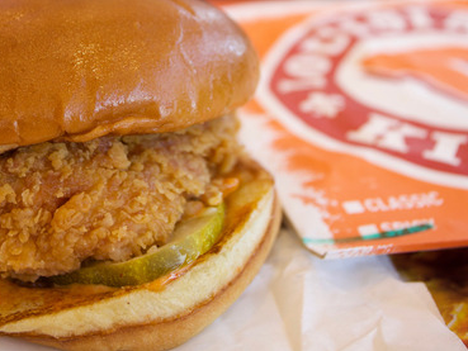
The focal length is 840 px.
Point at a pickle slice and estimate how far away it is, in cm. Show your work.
Pixel: (156, 257)
Opposite edges: (57, 284), (225, 222)
Apparent size = sqrt((225 - 57)**2 + (284 - 222)**2) = 179 px
Physical size ~ 5.0 cm
Depth = focal length * physical size / apparent size = 840 * 5.0 / 179 = 23.5 cm
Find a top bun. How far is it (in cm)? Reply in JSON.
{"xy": [57, 71], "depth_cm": 23.0}
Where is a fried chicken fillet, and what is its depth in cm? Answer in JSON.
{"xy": [81, 197], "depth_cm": 23.5}
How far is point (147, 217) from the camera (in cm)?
23.7
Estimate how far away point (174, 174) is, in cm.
25.2
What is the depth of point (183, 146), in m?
0.261
